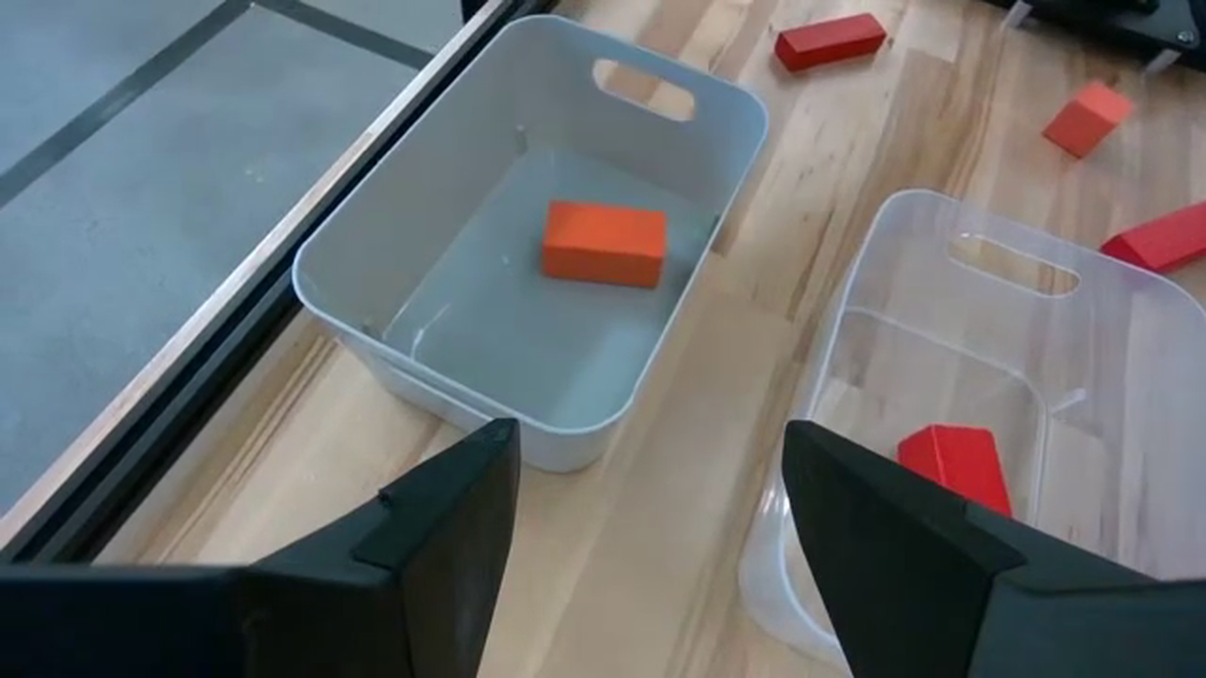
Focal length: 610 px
right or left: where does the orange block seen at (603, 242) have to go to get to the red block seen at (952, 462)?
[1] left [2] right
[2] right
In screen terms, is the red block seen at (952, 462) up or down from the orange block seen at (603, 242)?
[1] down [2] up
[1] down
I'm curious, is the orange block seen at (603, 242) wider than 0.06 m?
[1] No [2] Yes
[1] No
